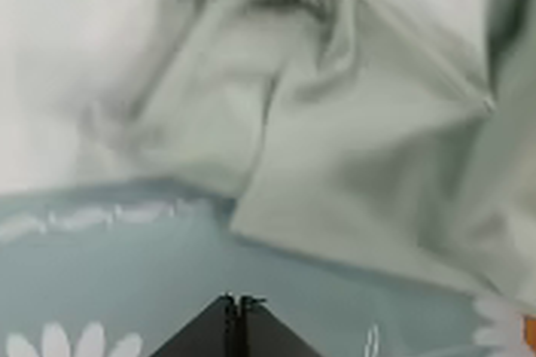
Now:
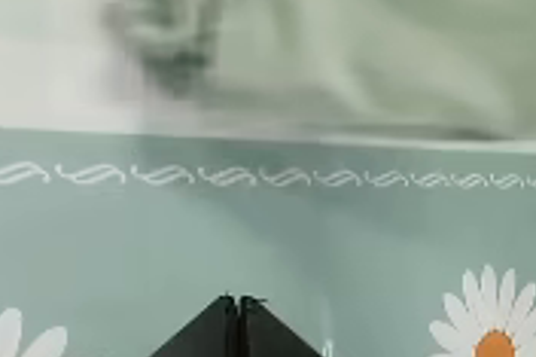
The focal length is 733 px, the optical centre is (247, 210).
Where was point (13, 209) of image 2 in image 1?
[86, 243]
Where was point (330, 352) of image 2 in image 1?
[376, 333]
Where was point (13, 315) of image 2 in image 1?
[96, 327]
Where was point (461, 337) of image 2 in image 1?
[507, 308]
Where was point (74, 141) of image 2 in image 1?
[128, 183]
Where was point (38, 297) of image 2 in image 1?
[114, 311]
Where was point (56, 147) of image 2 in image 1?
[114, 190]
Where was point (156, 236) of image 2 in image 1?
[206, 251]
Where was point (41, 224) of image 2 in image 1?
[109, 252]
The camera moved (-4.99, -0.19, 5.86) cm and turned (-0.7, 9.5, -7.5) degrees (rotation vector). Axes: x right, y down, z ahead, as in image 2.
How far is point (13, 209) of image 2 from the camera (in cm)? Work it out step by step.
Same point in image 1: (86, 243)
Lens distortion: small
Without the rotation = (86, 243) rotated by (0.7, -9.5, 7.5) degrees = (-50, 205)
Shift in x = -50 − 13 = -63 px
Pixels from centre = -50 − 247 = -297 px
Depth = (focal length × move right − pixels from centre × move ahead) / shift = (733 × (-4.99) − (-297) × 5.86) / (-63) = (-3657.67 − (-1740.42)) / (-63) = -1917.25 / (-63) = 30.4 cm
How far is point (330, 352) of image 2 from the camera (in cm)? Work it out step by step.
Same point in image 1: (376, 333)
Lens distortion: small
Without the rotation = (376, 333) rotated by (0.7, -9.5, 7.5) degrees = (237, 330)
Shift in x = 237 − 330 = -93 px
Pixels from centre = 237 − 247 = -10 px
Depth = (focal length × move right − pixels from centre × move ahead) / shift = (733 × (-4.99) − (-10) × 5.86) / (-93) = (-3657.67 − (-58.6)) / (-93) = -3599.07 / (-93) = 38.7 cm
